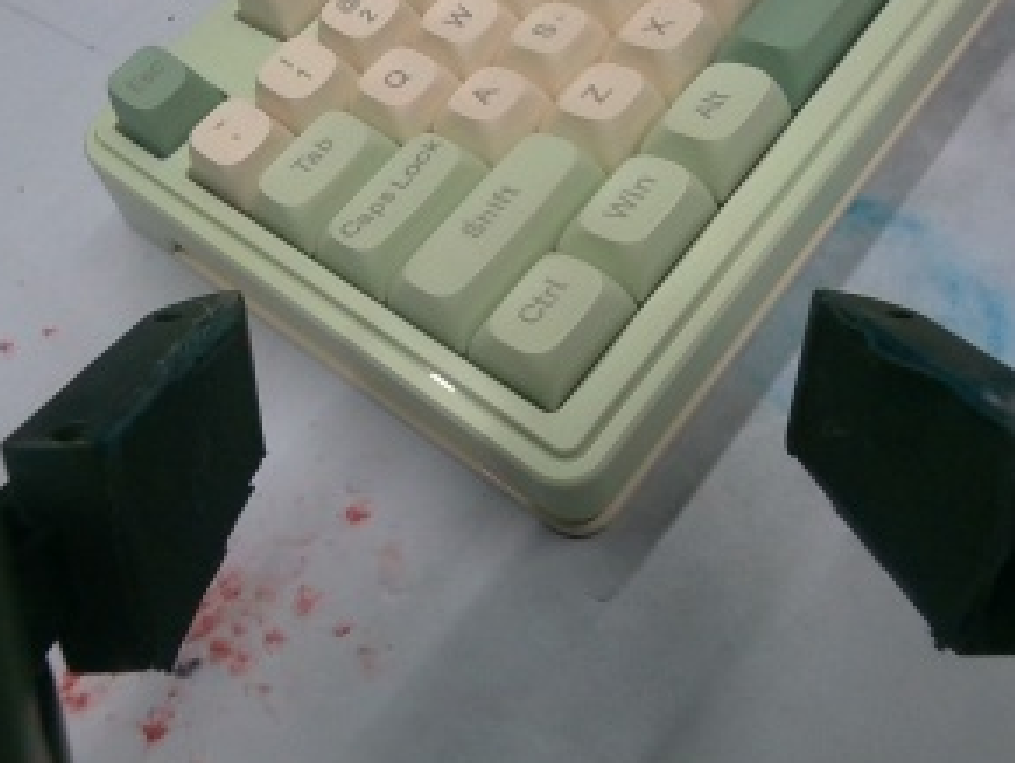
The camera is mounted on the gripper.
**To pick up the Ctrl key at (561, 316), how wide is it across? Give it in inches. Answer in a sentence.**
The breadth of the Ctrl key at (561, 316) is about 0.9 in.

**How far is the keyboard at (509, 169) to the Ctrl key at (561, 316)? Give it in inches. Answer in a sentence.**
The real-world distance between the keyboard at (509, 169) and the Ctrl key at (561, 316) is approximately 1.3 in.

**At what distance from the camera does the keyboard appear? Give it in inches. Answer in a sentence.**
The keyboard has a depth from the camera of 5.2 in.

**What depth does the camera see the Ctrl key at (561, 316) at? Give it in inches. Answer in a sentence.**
Looking through the camera, the Ctrl key at (561, 316) is about 4.6 in away.

